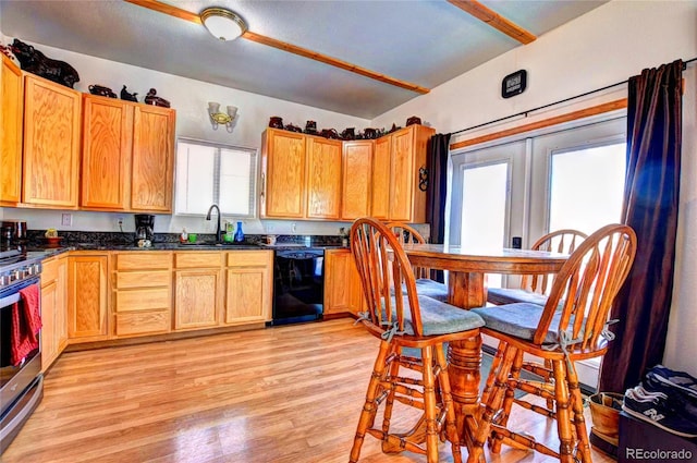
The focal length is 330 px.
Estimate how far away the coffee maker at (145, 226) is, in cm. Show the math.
Edges: (144, 213), (144, 241)
Physical span ≈ 26.9 cm
Span in pixels = 241 - 213 = 28 px
Depth = focal length × physical span / span in pixels = 330 × 26.9 / 28 = 317.0 cm
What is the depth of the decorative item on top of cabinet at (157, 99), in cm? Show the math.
Edges: (144, 99), (170, 104)
Physical span ≈ 26.2 cm
Span in pixels = √((170 - 144)² + (104 - 99)²) = 26 px
Depth = focal length × physical span / span in pixels = 330 × 26.2 / 26 = 332.5 cm
